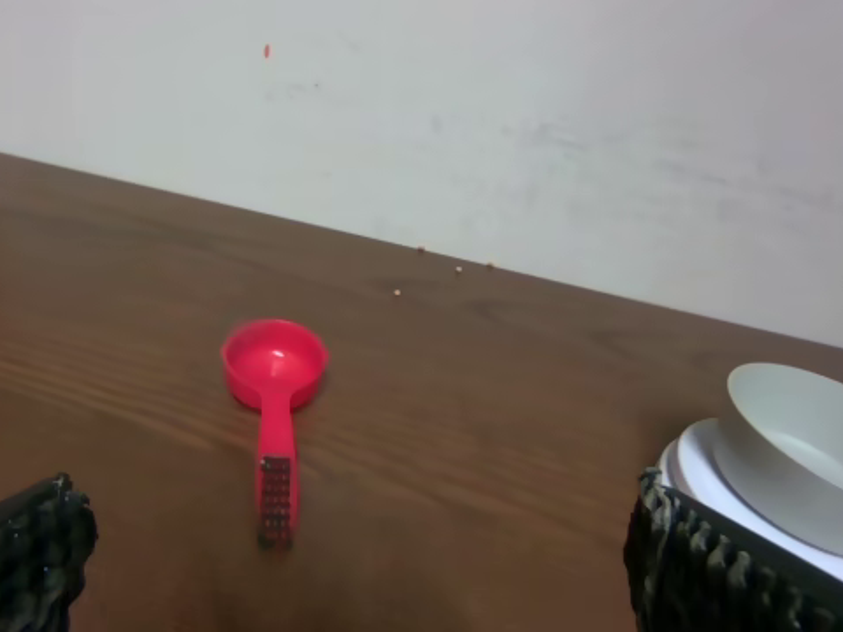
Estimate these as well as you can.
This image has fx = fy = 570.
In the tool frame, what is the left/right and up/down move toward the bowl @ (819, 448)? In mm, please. 282 mm right, 156 mm down.
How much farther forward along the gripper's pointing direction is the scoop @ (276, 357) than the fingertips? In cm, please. 26.2 cm.
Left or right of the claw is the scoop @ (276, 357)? Left.
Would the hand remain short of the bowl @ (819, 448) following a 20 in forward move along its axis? Nope.
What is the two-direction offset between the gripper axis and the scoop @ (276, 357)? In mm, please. 59 mm left, 122 mm down.
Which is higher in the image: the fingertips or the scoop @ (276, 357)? The scoop @ (276, 357).
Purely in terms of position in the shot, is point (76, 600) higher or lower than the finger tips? Lower.
